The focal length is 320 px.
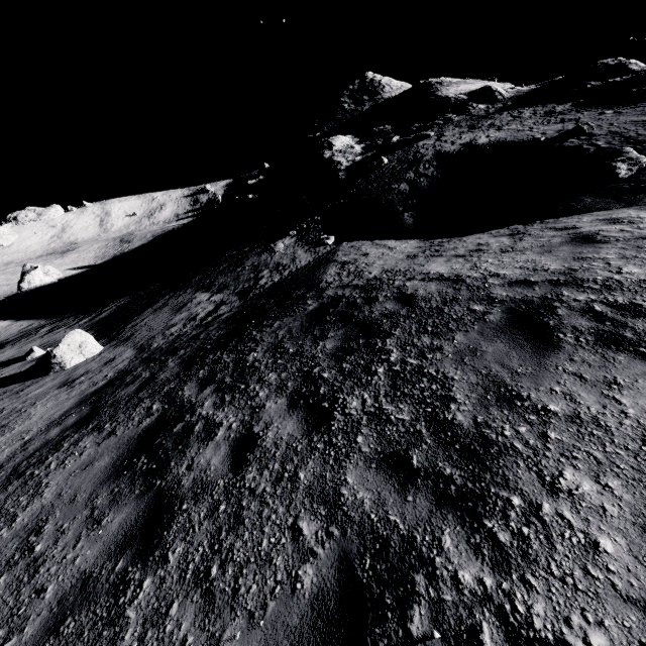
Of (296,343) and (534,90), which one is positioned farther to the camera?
(534,90)

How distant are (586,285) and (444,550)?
4489mm

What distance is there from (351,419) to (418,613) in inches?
77.5

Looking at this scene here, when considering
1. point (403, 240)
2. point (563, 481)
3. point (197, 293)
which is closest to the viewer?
point (563, 481)

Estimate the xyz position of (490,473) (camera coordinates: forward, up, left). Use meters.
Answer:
(2.79, -1.31, -1.45)

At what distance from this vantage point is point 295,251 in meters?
15.6

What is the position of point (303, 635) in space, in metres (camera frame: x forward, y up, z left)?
(2.24, -2.16, 0.14)

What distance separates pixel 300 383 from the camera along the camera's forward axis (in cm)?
502

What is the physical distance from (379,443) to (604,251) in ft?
18.8

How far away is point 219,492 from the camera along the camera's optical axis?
3.61 metres

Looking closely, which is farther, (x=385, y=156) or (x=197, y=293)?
(x=385, y=156)

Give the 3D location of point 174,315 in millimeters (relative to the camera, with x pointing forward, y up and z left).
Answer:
(12617, 296, 5816)

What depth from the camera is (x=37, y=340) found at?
60.2ft

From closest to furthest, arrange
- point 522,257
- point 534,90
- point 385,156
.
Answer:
point 522,257 → point 385,156 → point 534,90

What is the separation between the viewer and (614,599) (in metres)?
1.96

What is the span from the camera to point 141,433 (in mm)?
5203

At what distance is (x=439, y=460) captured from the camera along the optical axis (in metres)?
3.06

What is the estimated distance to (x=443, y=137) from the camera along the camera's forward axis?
2305 centimetres

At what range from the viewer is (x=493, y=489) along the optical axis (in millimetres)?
2674

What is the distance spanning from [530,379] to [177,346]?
8.48 meters

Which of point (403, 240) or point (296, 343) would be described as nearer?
point (296, 343)

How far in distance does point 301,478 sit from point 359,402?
121cm

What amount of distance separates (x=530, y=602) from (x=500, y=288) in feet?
15.2
